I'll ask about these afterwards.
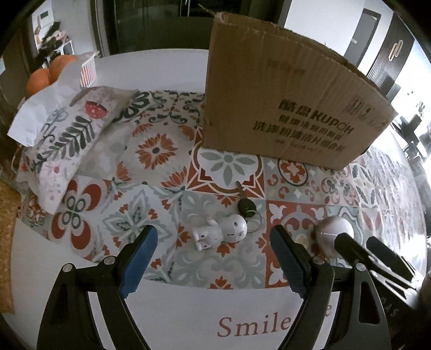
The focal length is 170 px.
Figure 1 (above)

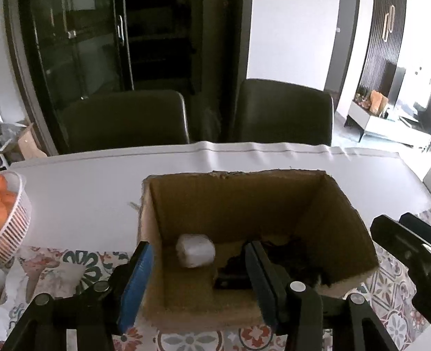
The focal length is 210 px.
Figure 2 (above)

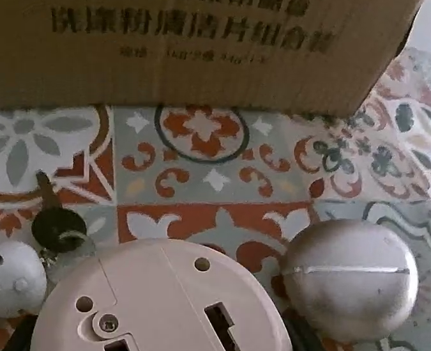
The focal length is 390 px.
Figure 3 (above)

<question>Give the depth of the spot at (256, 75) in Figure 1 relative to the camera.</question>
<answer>0.109 m</answer>
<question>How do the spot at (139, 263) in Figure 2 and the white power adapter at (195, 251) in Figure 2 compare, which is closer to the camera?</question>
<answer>the spot at (139, 263) in Figure 2</answer>
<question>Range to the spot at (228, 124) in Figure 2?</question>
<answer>1.653 m</answer>
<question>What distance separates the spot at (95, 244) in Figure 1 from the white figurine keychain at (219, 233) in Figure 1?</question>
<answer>0.135 m</answer>
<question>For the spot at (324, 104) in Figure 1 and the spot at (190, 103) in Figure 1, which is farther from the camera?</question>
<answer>the spot at (190, 103) in Figure 1</answer>
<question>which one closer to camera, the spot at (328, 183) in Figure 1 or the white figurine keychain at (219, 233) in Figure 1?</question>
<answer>the white figurine keychain at (219, 233) in Figure 1</answer>
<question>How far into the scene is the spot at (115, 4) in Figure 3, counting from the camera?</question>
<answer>0.148 m</answer>
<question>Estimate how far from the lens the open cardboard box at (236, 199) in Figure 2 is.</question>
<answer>0.253 m</answer>
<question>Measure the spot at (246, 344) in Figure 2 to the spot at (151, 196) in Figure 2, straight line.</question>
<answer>0.232 m</answer>
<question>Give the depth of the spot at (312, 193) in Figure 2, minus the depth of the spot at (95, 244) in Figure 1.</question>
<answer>0.131 m</answer>
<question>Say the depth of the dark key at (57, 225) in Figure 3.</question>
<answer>0.144 m</answer>
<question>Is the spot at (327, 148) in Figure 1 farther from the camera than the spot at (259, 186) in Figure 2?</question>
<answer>no</answer>
